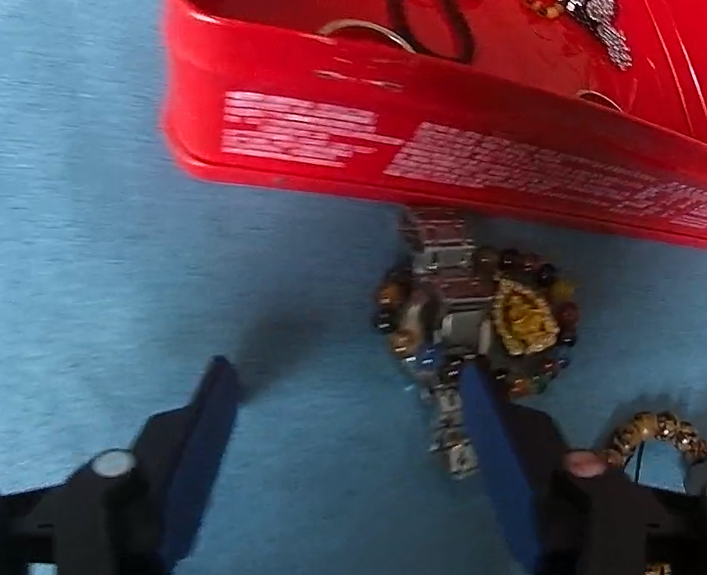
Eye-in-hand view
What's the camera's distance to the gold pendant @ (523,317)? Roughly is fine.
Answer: 154 millimeters.
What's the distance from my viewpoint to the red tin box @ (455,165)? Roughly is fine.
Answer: Depth: 127 millimeters.
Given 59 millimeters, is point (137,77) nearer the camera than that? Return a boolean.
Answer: false
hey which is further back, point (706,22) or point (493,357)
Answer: Point (706,22) is farther.
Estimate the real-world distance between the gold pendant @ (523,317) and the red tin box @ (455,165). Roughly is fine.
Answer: 56 millimeters or so.
